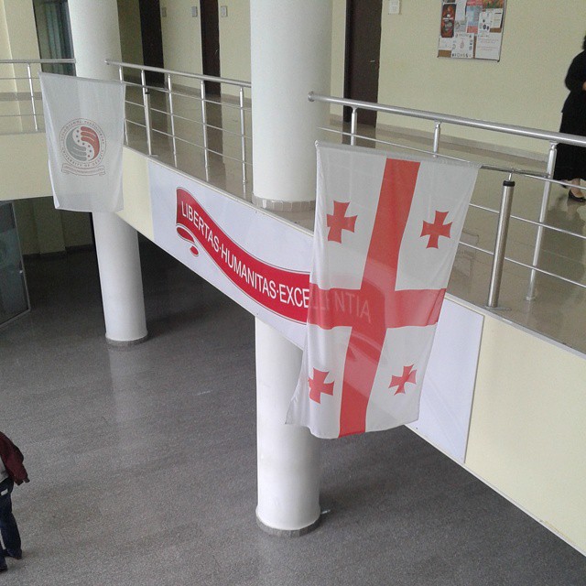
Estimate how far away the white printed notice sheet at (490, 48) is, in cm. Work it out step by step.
Edge pixels: (490, 32), (490, 61)
True size ≈ 24.0 cm
Size in the image = 61 - 32 = 29 px
Focal length ≈ 660 px
Distance from the camera = focal length * true size / size in the image = 660 * 24.0 / 29 = 546.2 cm
